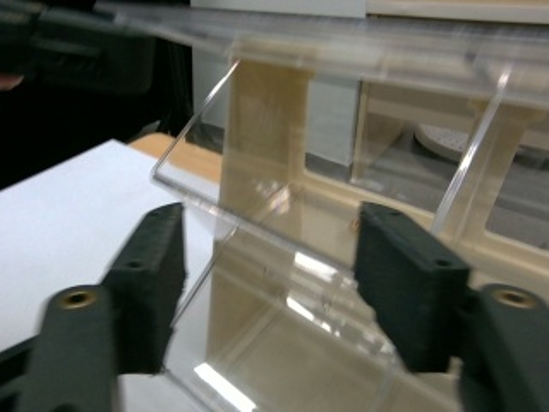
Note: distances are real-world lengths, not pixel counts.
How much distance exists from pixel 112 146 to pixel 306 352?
1.727 feet

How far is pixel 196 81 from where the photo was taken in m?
1.590

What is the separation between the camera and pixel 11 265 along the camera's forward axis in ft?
1.358

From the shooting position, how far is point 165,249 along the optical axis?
7.7 centimetres

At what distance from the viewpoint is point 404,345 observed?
0.084 m

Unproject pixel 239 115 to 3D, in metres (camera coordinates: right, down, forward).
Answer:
(-0.021, -0.054, 0.222)

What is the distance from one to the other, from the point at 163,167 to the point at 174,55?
1446mm

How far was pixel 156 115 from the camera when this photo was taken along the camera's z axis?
65.27 inches

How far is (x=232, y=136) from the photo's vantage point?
0.224 m

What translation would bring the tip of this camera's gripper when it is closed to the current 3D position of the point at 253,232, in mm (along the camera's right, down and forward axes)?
(-7, 4, 37)

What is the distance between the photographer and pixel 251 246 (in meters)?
0.246

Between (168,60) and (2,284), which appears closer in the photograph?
(2,284)

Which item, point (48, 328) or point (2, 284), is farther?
point (2, 284)

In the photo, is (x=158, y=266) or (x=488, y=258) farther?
(x=488, y=258)

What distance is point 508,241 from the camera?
0.774ft

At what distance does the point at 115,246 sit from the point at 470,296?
434mm

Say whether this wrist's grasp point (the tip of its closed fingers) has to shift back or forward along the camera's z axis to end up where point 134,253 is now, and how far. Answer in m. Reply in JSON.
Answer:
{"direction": "back", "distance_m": 0.039}

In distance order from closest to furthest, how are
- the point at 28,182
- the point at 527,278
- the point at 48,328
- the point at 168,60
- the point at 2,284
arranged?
the point at 48,328
the point at 527,278
the point at 2,284
the point at 28,182
the point at 168,60

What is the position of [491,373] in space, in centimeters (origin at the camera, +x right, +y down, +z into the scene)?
(3.6, 2.8, 6.6)

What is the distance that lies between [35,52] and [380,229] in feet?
0.425

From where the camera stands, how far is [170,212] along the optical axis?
0.097m

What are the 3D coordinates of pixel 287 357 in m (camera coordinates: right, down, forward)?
(0.010, 0.130, 0.321)

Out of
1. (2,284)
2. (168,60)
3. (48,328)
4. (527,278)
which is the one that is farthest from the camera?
(168,60)

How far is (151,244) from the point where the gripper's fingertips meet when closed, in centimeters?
4.3

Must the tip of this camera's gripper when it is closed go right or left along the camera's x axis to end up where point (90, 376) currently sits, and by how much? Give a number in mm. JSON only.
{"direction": "left", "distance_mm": 22}

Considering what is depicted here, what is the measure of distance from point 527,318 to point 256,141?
0.193 meters

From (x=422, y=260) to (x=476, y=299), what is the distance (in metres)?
0.012
